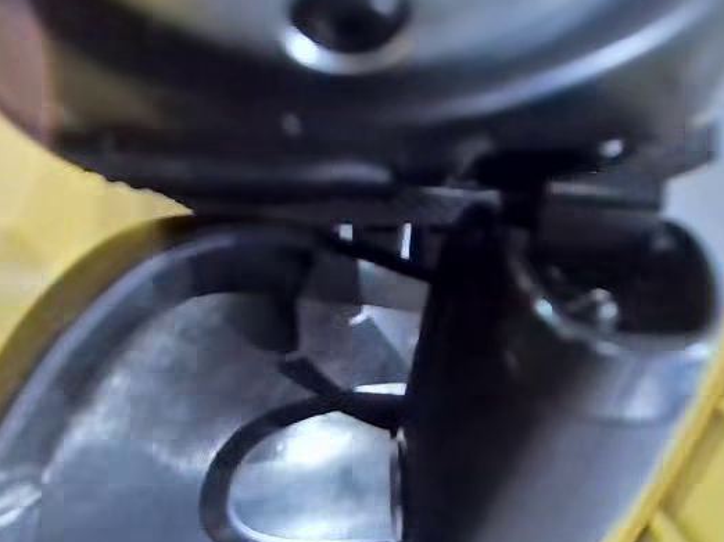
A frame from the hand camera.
[request] Camera distance of point [57, 372] (centimeters)?
[reply] 11.8
[request] the depth at point [60, 255] (centimeters)?
[reply] 18.5
[request] Out of point [154, 356] and point [444, 516], which one is the farther away?
[reply] point [154, 356]
[request] Looking at this photo, what's the depth of point [121, 173] (centimeters)?
[reply] 7.3
[request] Give me the depth of point [43, 348]. Report lengths in centimeters.
[reply] 11.2
[request] More than 3 cm between the camera and point [303, 4]? Write 1 for yes and 0 for no.
[reply] 1
